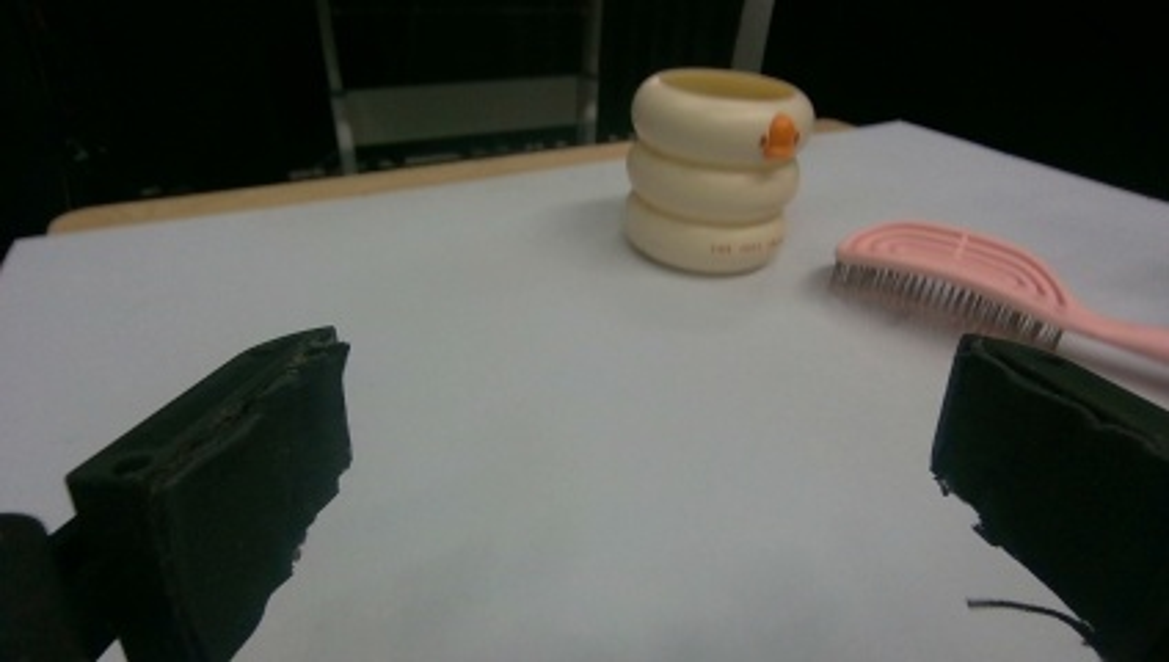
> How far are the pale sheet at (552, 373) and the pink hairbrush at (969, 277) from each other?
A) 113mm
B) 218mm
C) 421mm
B)
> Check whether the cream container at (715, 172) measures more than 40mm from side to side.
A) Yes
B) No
A)
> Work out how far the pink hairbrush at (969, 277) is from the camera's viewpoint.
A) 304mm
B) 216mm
A)
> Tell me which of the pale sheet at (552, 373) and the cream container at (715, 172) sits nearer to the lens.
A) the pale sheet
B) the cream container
A)
